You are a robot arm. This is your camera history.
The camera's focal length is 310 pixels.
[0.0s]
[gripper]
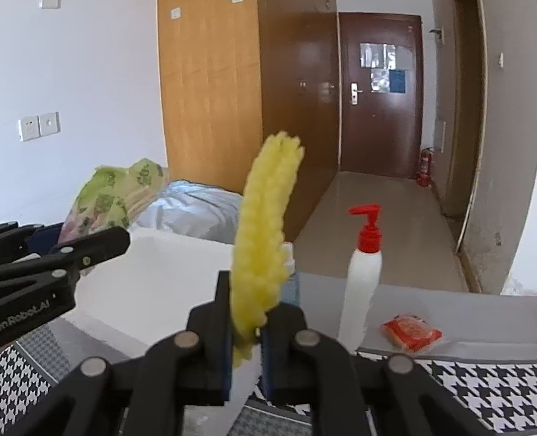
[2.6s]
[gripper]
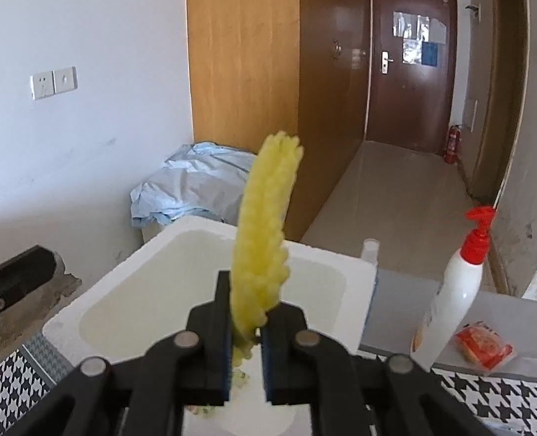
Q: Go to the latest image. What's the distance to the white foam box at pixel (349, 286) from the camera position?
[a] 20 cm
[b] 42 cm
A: a
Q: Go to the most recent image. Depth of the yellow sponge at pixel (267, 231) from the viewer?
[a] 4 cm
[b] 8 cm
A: b
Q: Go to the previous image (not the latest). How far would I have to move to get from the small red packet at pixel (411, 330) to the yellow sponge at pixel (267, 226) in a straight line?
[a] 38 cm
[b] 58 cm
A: a
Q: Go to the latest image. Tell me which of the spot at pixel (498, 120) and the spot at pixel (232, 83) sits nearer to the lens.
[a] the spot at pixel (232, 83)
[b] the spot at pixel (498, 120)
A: a
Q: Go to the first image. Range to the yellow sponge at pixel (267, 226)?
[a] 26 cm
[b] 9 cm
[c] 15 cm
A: b
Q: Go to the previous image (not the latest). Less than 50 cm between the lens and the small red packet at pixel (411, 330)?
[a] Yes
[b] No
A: a
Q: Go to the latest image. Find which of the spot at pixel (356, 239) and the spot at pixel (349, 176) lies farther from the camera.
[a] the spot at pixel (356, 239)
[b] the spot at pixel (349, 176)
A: b
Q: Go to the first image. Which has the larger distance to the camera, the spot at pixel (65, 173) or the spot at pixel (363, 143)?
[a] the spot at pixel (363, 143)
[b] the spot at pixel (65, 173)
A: a
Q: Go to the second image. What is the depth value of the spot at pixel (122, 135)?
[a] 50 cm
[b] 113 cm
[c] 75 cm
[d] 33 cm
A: b
